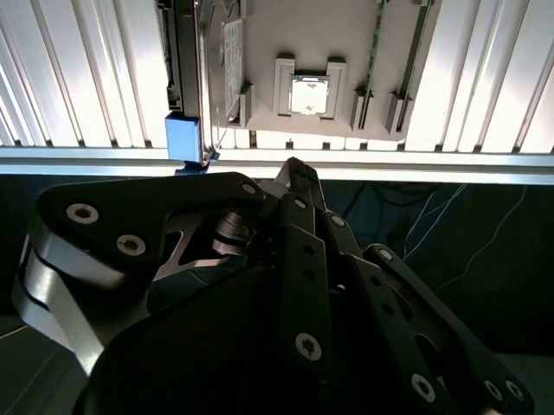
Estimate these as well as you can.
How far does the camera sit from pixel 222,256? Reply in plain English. It's 0.12 m away.
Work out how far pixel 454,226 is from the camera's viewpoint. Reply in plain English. 1.39 m or so.
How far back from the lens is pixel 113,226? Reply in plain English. About 0.08 m.
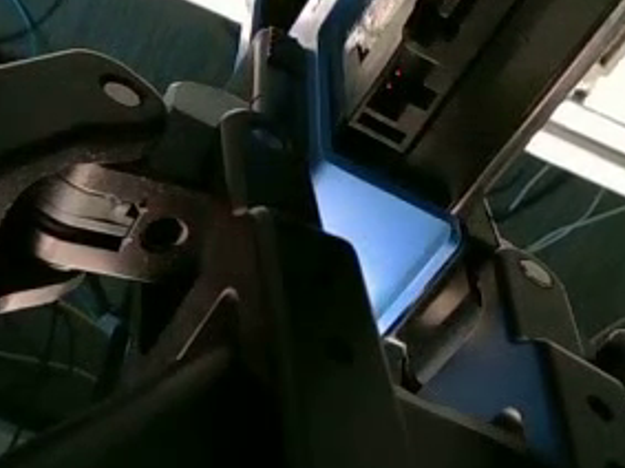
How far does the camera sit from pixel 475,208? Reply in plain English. It's 0.14 m away.
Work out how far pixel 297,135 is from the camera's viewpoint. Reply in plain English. 0.13 m or so.
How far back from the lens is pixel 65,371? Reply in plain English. About 1.71 m.
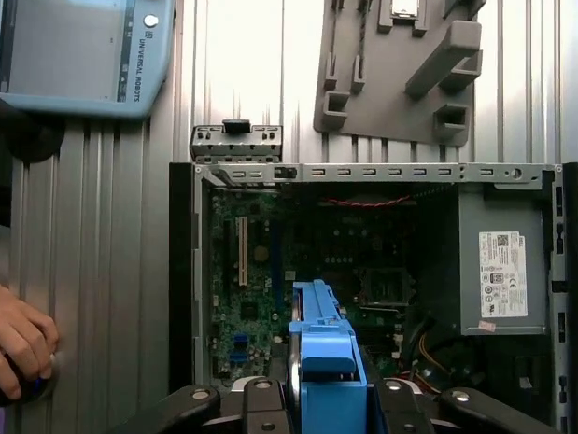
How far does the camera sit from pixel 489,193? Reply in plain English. It's 0.33 m away.
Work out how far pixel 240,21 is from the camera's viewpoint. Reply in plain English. 0.50 m or so.
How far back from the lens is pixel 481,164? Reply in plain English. About 0.32 m.
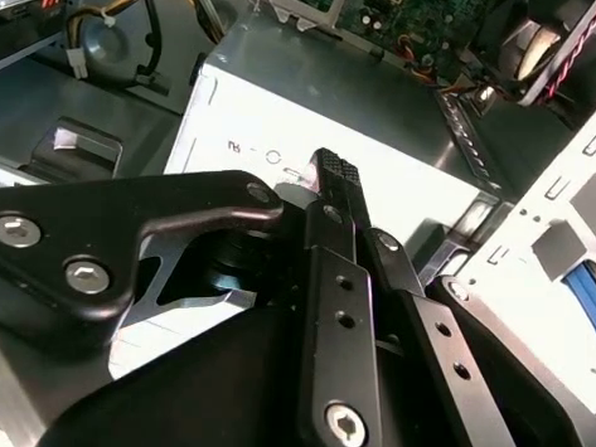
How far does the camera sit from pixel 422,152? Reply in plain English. It's 0.22 m away.
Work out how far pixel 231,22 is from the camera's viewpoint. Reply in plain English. 0.32 m or so.
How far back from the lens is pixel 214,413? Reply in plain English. About 0.07 m.
